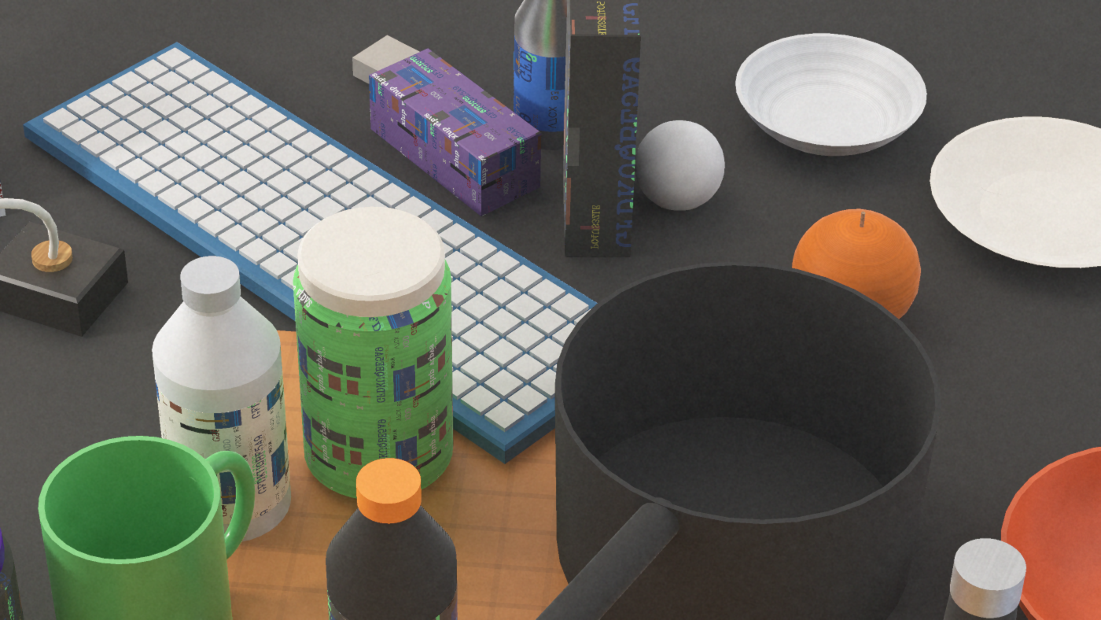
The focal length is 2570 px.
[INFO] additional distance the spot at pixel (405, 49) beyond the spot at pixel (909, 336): 0.36 m
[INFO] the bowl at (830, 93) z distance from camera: 1.72 m
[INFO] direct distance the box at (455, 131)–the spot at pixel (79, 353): 0.28 m
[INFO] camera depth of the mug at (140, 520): 1.34 m
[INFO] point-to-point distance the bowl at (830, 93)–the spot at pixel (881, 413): 0.37 m
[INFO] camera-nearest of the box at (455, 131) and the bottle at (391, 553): the bottle
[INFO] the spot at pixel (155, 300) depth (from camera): 1.55 m
